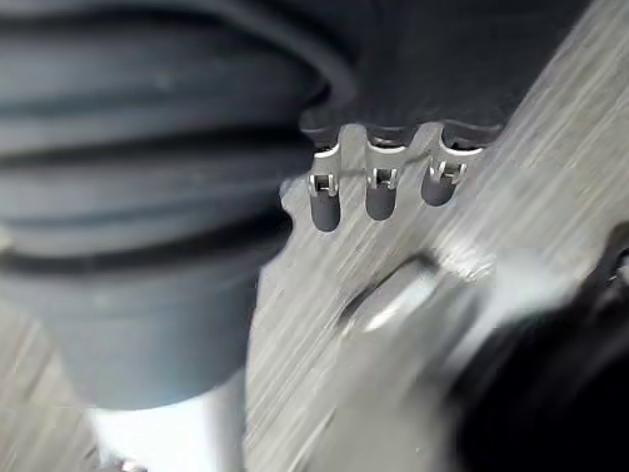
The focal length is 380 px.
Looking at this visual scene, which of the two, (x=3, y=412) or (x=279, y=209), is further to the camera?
(x=3, y=412)

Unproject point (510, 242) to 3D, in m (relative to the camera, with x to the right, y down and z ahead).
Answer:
(0.308, 0.010, 0.579)

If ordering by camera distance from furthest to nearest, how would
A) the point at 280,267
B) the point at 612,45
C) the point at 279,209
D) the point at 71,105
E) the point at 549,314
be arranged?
the point at 280,267, the point at 612,45, the point at 549,314, the point at 279,209, the point at 71,105

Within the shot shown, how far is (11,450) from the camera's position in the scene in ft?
3.091

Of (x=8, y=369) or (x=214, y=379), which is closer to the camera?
(x=214, y=379)

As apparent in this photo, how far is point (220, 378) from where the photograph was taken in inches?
3.08

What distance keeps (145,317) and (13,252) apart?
2.3 centimetres

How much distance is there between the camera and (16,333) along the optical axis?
86.2 cm

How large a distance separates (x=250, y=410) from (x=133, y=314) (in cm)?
81.0

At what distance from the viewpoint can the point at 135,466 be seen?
3.08 inches

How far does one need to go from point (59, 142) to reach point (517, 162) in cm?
61.3

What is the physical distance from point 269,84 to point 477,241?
1.955ft

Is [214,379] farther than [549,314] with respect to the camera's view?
No

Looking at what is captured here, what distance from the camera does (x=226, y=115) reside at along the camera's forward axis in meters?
0.060

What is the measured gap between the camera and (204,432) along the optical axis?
7.9 cm

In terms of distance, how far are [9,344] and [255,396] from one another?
591 millimetres

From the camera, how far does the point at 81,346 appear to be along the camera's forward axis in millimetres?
67

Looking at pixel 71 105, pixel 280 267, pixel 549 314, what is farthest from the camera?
pixel 280 267

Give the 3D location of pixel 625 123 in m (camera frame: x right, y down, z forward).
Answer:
(0.433, -0.157, 0.508)

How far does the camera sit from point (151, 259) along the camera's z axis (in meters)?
0.062

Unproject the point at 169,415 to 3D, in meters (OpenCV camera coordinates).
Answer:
(-0.029, 0.036, 0.075)

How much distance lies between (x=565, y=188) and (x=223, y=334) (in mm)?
616

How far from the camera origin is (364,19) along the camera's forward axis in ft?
0.229
